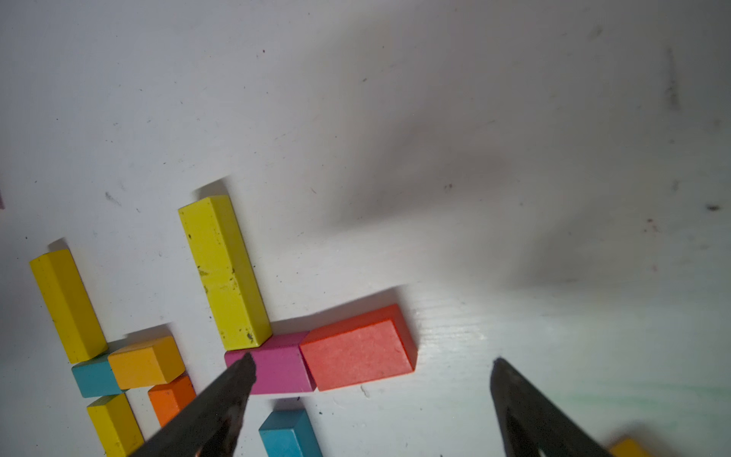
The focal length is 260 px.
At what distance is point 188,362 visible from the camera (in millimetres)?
197

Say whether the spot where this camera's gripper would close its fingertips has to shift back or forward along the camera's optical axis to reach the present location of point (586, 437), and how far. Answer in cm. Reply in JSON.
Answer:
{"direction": "back", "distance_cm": 3.4}

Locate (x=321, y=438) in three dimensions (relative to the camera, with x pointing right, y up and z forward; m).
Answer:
(-0.028, -0.132, 0.171)

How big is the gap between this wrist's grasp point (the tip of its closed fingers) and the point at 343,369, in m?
0.050

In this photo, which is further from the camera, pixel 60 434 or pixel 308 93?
pixel 60 434

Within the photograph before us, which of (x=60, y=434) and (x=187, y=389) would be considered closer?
(x=187, y=389)

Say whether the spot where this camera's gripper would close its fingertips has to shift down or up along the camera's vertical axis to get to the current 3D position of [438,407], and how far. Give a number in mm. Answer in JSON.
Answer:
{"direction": "down", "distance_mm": 42}

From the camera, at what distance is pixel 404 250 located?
132mm

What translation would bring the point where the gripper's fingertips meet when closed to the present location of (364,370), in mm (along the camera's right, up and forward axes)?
(0, -20, 40)

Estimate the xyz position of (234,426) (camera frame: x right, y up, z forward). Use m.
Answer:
(-0.043, -0.062, 0.085)

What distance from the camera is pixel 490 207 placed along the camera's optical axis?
11.7 cm

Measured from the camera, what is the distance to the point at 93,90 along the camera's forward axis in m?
0.179

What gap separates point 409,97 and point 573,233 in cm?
9.0

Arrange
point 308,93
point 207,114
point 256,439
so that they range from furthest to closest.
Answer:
point 256,439
point 207,114
point 308,93

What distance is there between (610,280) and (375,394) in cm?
12.9

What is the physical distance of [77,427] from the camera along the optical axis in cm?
27.1

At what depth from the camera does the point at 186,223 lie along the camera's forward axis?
154 mm

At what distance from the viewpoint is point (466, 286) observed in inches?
4.96

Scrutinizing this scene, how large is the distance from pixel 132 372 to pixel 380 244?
0.715 feet

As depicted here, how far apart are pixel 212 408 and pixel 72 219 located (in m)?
0.243

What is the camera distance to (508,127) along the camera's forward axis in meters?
0.109

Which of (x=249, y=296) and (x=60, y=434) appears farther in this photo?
(x=60, y=434)

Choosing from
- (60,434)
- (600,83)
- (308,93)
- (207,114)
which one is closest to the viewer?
(600,83)

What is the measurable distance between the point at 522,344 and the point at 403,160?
0.100 meters

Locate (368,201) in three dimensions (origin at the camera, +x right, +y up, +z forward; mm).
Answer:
(3, 12, 133)

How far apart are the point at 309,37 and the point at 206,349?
0.203 m

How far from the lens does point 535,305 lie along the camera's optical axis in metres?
0.118
